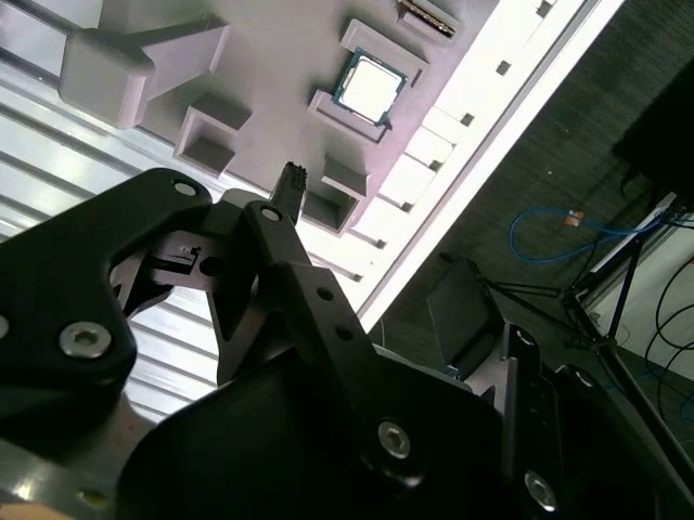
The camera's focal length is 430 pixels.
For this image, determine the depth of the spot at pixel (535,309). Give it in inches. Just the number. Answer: 46.1
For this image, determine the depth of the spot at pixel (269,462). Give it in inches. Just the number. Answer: 2.4
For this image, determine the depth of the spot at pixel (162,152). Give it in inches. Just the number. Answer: 12.9
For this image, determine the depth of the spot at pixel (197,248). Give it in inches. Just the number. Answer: 4.1
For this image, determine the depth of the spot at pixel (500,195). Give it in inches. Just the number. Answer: 49.2
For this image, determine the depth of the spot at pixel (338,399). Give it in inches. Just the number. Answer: 2.7
